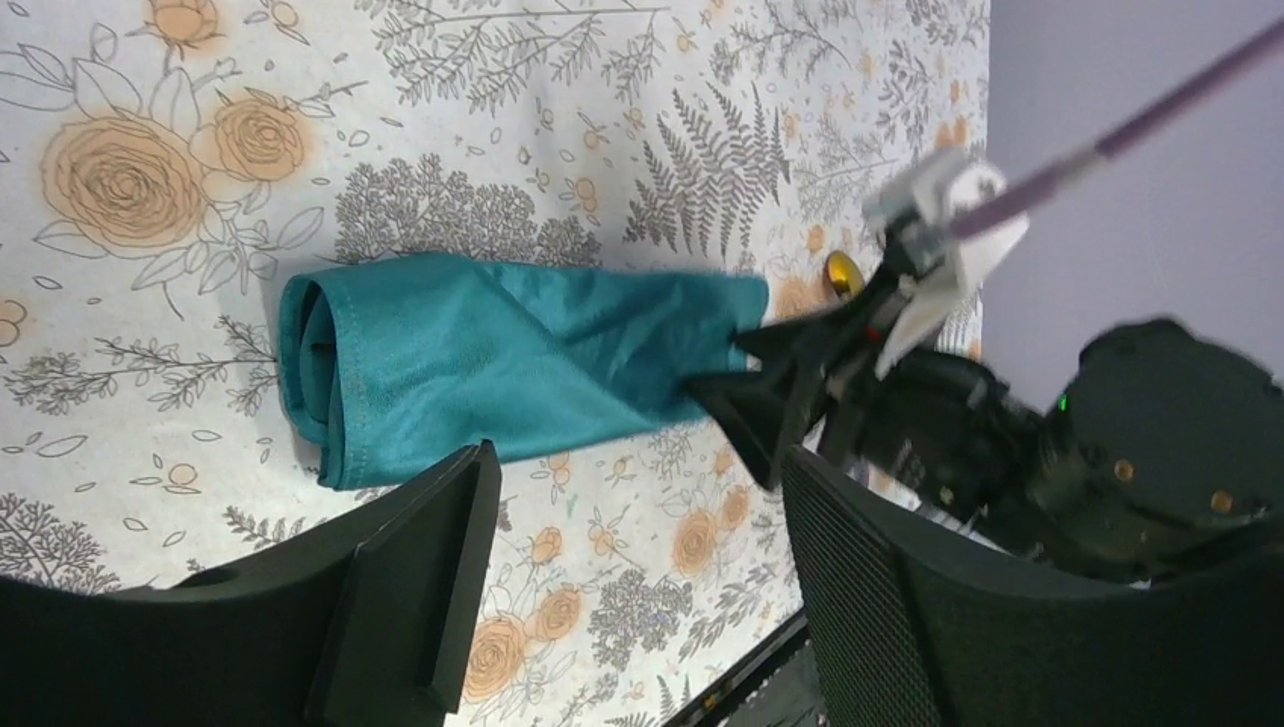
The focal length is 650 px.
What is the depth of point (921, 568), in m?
0.075
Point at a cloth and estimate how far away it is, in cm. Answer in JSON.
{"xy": [447, 352], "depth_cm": 24.3}
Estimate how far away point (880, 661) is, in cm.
8.6
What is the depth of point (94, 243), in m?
0.191
